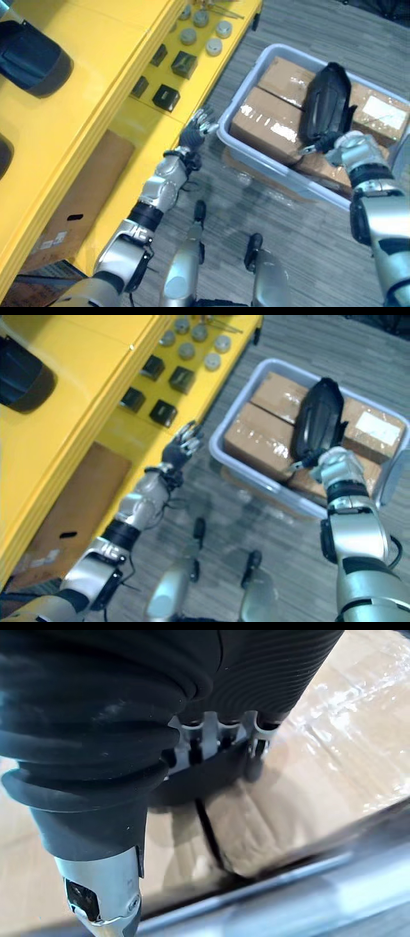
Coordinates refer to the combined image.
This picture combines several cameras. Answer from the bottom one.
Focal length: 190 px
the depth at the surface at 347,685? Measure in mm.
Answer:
185 mm.
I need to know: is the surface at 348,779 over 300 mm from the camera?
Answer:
No.
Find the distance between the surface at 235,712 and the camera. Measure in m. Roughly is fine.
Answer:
0.09 m.
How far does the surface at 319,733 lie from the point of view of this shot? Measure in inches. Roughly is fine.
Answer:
7 in.
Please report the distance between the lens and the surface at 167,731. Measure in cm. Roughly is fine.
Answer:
6 cm.
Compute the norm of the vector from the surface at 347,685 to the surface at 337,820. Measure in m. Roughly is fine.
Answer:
0.14 m.
